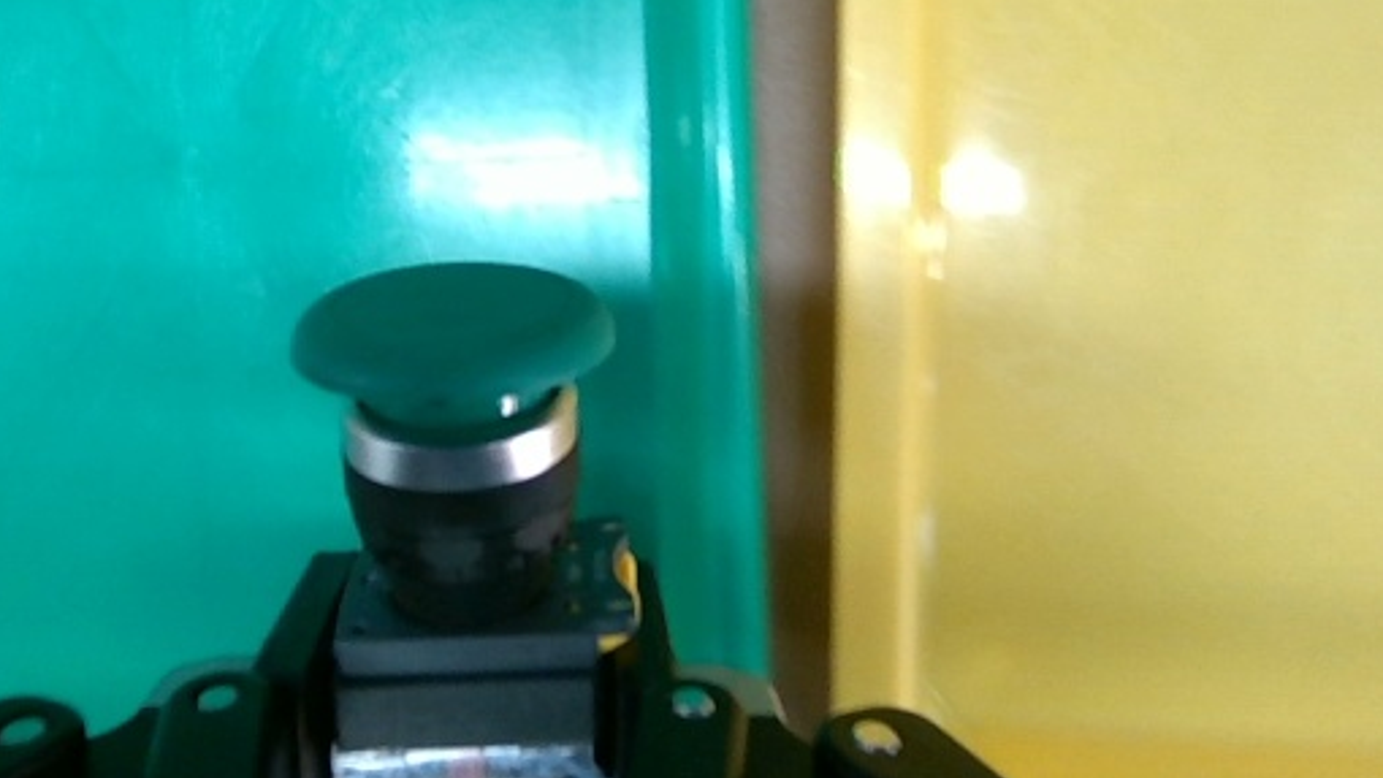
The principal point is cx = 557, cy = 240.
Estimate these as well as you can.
With the camera at the origin and axes x right, y down, z forward, what are the coordinates of the green-capped button in m?
=> (-0.013, 0.012, 0.122)
